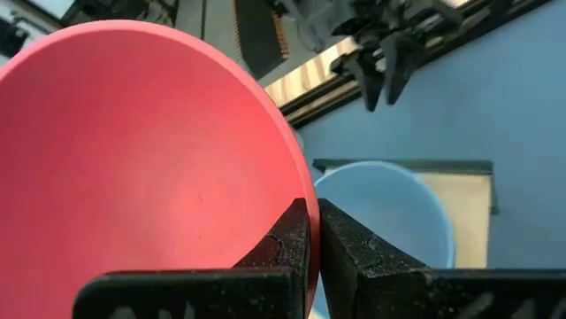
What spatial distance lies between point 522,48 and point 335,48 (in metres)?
0.379

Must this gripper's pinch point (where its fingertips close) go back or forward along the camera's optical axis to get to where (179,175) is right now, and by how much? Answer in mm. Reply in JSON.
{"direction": "forward", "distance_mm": 37}

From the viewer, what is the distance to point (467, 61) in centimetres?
52.5

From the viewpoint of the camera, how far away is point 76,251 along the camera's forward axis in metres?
0.140

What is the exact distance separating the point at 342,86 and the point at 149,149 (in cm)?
56.1

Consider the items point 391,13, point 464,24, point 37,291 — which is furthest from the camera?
point 464,24

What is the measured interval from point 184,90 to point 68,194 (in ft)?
0.263

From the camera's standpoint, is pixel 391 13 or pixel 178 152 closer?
pixel 178 152

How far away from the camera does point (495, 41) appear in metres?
0.508

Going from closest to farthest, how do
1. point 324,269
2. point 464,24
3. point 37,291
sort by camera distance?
point 324,269 → point 37,291 → point 464,24

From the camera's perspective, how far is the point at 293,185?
11.5 centimetres

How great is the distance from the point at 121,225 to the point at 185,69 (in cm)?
9.0

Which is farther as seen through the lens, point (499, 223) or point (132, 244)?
point (499, 223)

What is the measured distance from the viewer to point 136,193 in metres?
0.148

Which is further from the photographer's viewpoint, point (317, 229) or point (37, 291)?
point (37, 291)

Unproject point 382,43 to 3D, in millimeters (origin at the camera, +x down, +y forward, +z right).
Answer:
(-161, 391, 133)

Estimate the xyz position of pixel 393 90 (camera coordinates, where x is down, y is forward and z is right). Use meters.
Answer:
(-0.098, 0.398, 0.151)

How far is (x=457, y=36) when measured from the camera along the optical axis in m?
0.534

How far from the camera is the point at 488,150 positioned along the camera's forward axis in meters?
0.451

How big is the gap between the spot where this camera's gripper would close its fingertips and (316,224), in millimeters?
20

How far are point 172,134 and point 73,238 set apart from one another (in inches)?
2.82

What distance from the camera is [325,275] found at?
8.7cm

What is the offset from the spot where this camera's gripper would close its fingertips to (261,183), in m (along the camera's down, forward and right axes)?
(-0.009, 0.021, -0.021)

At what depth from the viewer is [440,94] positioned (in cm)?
52.9

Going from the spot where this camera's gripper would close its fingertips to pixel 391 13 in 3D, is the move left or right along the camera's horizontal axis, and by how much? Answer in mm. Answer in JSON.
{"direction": "right", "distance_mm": 122}

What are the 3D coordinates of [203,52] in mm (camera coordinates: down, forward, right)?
(-38, 100, -29)
